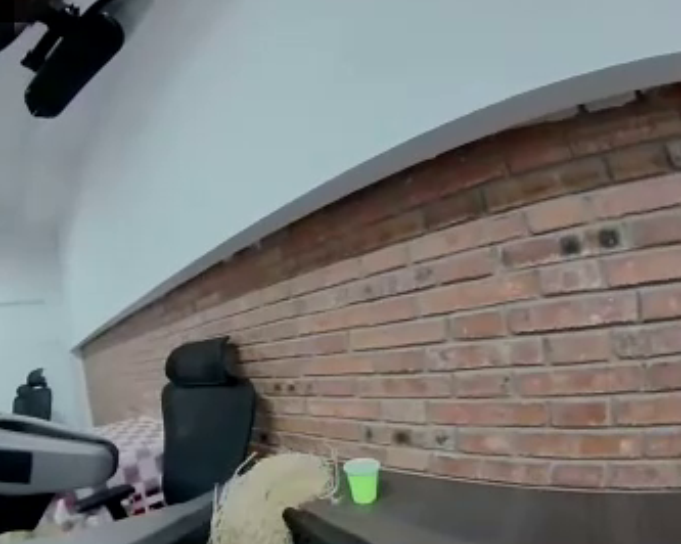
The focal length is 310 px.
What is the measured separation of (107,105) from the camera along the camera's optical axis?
5.809ft

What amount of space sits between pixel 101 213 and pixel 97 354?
1486 mm

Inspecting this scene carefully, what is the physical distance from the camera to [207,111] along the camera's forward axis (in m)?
1.01

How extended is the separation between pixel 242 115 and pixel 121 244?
1.12m

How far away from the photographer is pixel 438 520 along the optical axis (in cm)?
46.9

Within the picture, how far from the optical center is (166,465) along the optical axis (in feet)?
3.06

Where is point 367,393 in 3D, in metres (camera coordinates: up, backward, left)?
(-0.307, -0.773, -0.079)

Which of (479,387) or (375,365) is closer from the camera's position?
(479,387)

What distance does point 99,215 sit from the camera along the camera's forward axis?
178.4 centimetres

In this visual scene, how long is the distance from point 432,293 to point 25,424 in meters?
0.73

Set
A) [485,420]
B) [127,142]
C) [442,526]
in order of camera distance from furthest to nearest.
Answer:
1. [127,142]
2. [485,420]
3. [442,526]

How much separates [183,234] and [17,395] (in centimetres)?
315.6

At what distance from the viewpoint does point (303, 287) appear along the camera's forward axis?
91.8cm

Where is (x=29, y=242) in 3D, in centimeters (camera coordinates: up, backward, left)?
(63.9, -273.9, 380.2)

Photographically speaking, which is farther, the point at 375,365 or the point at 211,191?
the point at 211,191

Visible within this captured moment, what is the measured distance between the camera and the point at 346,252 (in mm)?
849

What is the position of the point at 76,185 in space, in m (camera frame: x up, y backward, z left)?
(0.989, -2.302, 2.389)

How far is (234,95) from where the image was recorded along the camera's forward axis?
927 millimetres

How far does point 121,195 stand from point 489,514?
6.701ft

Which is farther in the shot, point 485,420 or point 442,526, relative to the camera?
point 485,420

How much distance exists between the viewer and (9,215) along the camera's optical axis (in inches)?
97.29

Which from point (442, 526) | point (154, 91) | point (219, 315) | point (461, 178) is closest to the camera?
point (442, 526)

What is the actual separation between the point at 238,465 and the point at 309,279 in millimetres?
630
